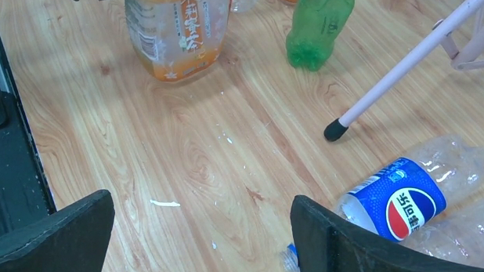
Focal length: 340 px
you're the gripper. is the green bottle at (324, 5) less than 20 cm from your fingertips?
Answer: No.
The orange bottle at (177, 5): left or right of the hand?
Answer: Left.
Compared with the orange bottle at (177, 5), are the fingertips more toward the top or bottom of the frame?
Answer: Bottom.
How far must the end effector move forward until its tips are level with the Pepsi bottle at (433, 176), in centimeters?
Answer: 11.8 cm.
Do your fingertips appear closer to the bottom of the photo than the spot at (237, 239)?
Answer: No.
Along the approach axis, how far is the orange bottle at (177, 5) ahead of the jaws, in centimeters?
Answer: 24.3 cm.
